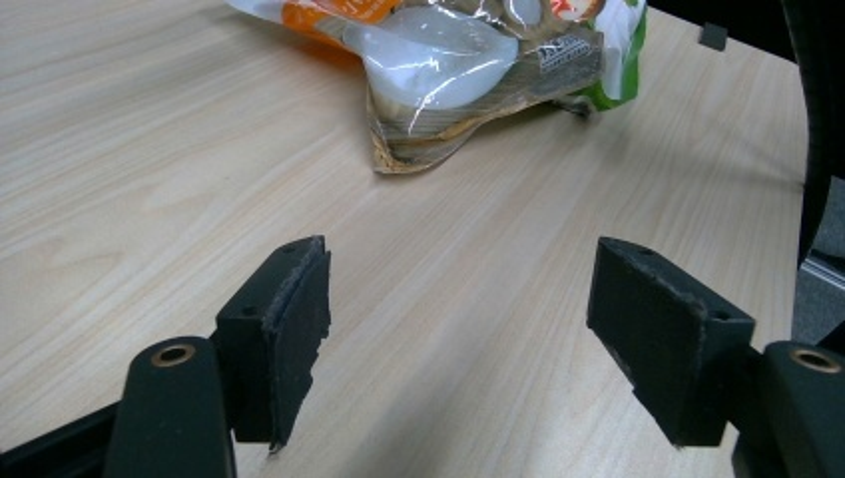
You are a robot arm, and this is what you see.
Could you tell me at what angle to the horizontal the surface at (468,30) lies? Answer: 11 degrees
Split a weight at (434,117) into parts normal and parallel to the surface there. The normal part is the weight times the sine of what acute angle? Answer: 43 degrees
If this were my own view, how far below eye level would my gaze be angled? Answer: 51 degrees
